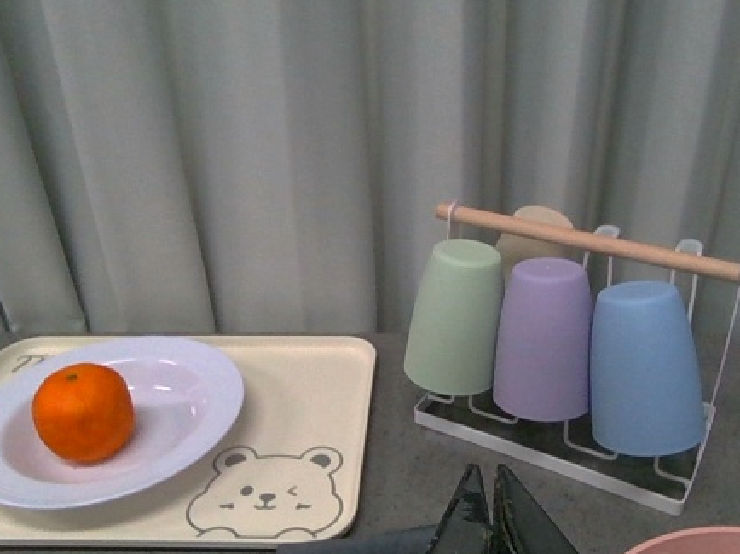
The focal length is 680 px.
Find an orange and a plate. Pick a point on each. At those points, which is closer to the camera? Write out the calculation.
Orange: pixel (84, 415), depth ≈ 52.5 cm
Plate: pixel (186, 389), depth ≈ 63.5 cm
Compare the depths: 52.5 < 63.5
Closer to the camera: orange
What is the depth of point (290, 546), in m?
0.466
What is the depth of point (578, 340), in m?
0.486
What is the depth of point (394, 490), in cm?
53.5
